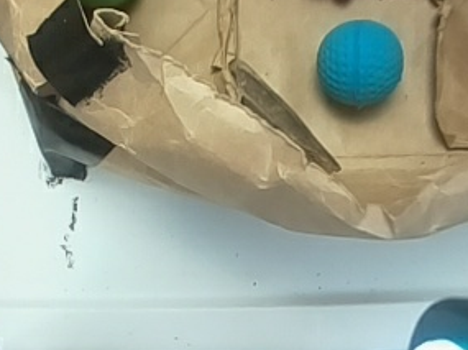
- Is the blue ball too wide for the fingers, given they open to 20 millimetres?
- yes
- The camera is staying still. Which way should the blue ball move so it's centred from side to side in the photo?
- left
